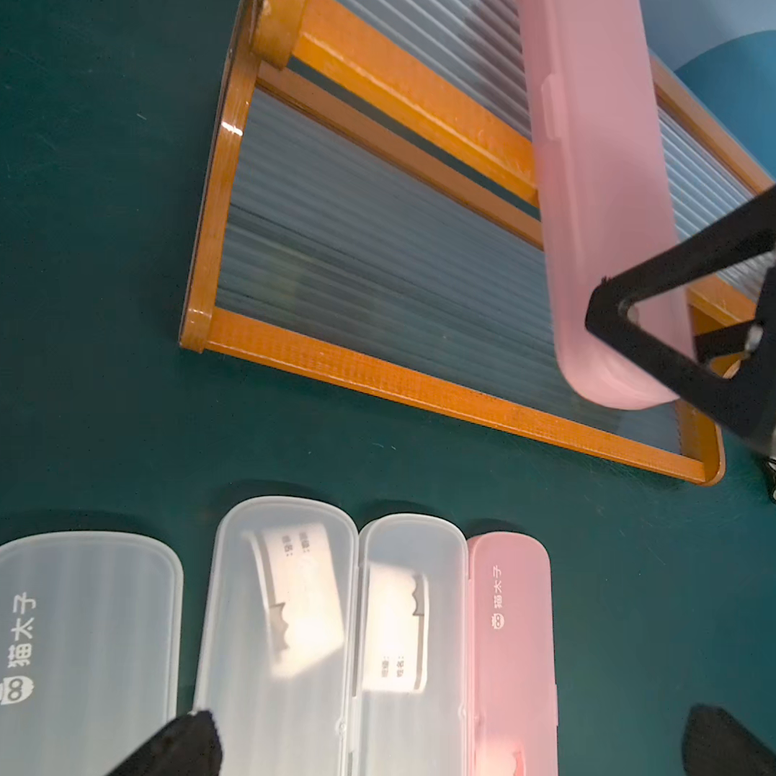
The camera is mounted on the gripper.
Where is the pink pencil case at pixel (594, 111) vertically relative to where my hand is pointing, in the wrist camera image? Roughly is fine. up: 11cm
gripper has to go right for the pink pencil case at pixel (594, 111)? yes
